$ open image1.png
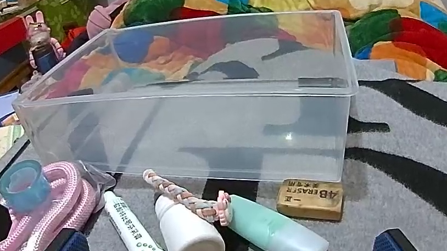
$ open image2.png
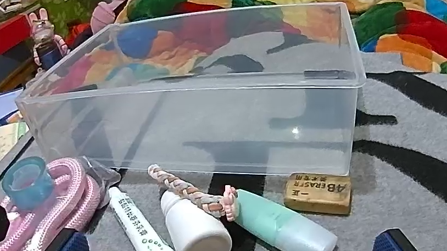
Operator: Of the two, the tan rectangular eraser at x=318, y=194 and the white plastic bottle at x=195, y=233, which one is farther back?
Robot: tan rectangular eraser
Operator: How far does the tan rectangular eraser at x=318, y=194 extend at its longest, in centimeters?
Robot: 4.0
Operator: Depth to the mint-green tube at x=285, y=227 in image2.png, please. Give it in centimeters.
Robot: 17.5
